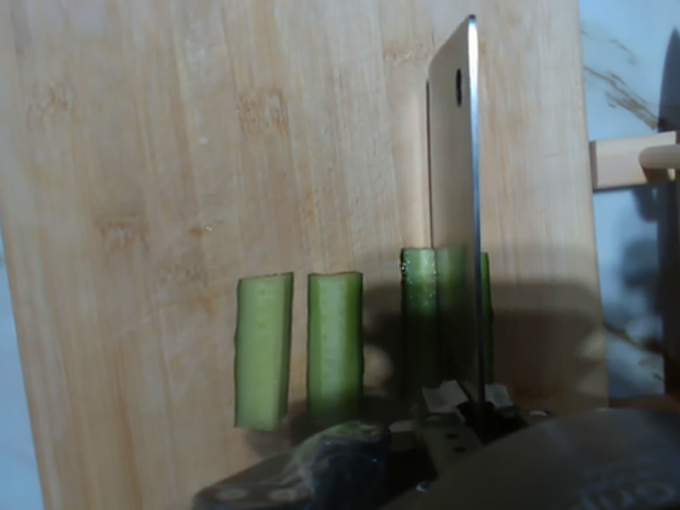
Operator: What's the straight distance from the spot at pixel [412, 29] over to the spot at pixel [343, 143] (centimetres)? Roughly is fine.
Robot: 5 cm
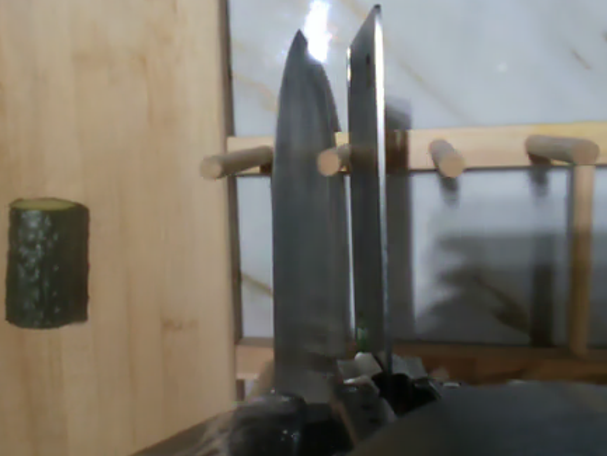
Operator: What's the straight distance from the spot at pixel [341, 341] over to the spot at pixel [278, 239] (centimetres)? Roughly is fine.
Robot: 7 cm
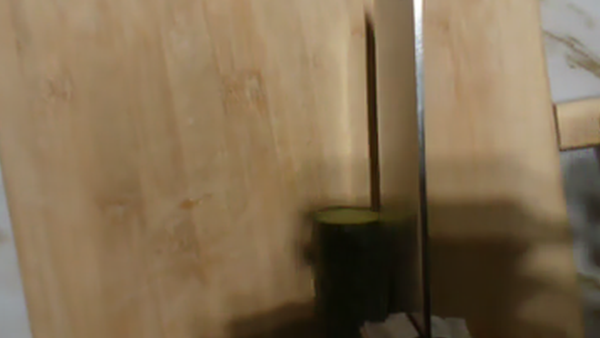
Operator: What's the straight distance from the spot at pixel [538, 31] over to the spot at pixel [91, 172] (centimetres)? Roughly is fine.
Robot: 20 cm
